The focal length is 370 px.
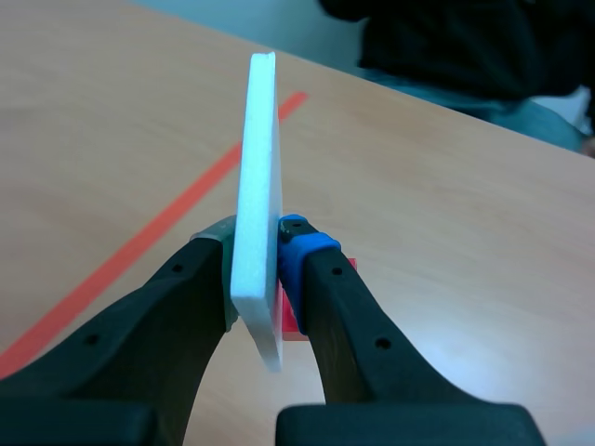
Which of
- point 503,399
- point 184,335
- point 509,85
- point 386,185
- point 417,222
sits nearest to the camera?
point 184,335

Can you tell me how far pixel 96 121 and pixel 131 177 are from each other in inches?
4.71

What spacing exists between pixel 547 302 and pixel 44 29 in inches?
31.65

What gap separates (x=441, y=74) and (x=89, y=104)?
569 millimetres

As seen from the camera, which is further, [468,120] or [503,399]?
[468,120]

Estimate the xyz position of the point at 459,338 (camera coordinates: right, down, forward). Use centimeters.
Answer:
(13.1, 9.9, 30.3)

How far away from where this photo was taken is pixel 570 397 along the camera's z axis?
0.917ft

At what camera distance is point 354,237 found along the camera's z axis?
1.193ft

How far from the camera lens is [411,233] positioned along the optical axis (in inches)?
14.73

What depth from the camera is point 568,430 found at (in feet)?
0.863

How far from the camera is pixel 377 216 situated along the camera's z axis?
15.18 inches

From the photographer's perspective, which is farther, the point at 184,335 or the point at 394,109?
the point at 394,109

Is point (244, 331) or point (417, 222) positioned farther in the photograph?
point (417, 222)

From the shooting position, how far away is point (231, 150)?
1.420 ft

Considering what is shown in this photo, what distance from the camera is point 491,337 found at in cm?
30.6

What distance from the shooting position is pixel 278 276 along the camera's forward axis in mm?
113

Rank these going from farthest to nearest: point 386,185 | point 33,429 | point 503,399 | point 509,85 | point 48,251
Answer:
point 509,85 → point 386,185 → point 48,251 → point 503,399 → point 33,429

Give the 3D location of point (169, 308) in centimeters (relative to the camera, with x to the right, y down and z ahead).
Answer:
(-2.9, 1.9, 7.8)

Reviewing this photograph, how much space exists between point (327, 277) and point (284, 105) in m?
0.459

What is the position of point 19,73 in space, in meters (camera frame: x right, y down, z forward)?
(-0.393, -0.204, 0.497)

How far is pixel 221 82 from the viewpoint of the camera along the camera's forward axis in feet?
1.754

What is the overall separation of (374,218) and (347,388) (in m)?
0.324

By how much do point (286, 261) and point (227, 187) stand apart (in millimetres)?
299
